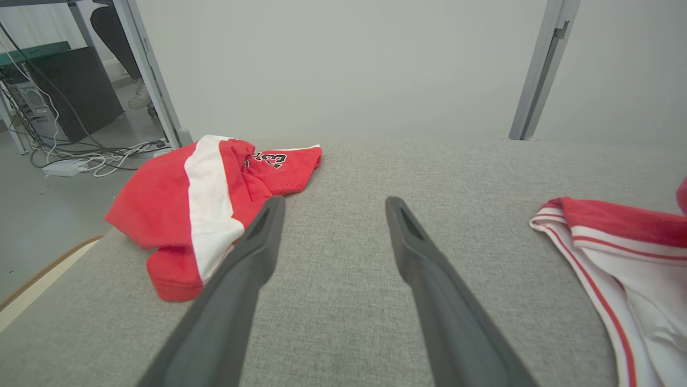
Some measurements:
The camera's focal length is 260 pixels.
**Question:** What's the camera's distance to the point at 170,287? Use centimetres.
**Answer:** 18.6 centimetres

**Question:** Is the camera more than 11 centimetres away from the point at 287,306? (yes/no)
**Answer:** yes

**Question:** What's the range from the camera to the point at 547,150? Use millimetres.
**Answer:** 341 millimetres

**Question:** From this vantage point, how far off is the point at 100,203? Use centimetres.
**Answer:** 96.3 centimetres

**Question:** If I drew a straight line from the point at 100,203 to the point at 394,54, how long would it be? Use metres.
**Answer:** 1.156 metres

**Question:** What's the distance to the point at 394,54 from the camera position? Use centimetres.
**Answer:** 59.9 centimetres

